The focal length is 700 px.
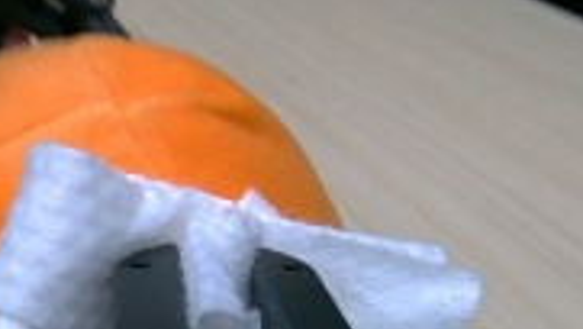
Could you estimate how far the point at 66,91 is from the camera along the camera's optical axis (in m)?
0.119

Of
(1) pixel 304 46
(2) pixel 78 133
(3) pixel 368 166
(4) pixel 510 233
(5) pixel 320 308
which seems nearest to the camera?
(5) pixel 320 308

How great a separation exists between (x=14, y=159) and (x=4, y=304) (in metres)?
0.036

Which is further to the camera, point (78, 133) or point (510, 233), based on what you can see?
point (510, 233)

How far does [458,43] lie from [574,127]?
11.7cm

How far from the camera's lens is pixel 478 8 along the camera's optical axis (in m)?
0.594

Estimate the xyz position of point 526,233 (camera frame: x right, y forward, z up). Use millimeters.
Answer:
(106, 352, -33)

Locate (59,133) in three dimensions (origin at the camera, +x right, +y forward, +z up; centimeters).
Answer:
(-4.0, 11.7, 0.6)

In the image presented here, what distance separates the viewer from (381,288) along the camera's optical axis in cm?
10.7

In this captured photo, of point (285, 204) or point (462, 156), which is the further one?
point (462, 156)

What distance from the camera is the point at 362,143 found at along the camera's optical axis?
40.3 cm

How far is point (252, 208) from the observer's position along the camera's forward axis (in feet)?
0.375

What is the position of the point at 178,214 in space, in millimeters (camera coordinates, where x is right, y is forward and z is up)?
(-15, 95, -7)

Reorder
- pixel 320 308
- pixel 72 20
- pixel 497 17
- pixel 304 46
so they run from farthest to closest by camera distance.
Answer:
pixel 497 17
pixel 304 46
pixel 72 20
pixel 320 308

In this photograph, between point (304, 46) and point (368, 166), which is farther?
point (304, 46)

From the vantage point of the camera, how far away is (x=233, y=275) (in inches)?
3.80

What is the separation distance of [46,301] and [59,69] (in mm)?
53

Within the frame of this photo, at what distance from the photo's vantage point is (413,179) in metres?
0.379

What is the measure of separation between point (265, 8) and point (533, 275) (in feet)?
1.005

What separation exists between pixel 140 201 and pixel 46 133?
3.2cm

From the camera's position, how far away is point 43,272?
0.267 feet

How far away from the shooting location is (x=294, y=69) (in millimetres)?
470

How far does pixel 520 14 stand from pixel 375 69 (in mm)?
168
